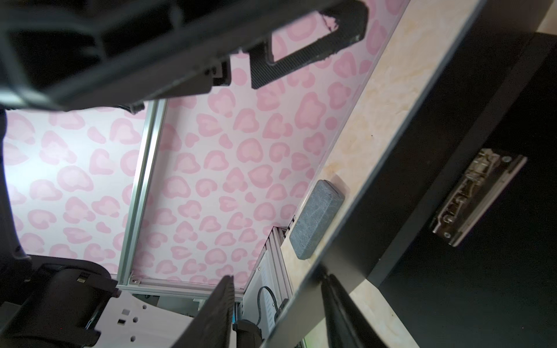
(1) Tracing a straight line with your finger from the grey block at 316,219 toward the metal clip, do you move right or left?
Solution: Right.
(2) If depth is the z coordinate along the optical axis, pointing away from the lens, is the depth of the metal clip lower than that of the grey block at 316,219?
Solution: Yes.
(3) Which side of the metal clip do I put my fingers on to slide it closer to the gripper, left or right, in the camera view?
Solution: Right.
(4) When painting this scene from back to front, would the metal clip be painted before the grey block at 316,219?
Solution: No.
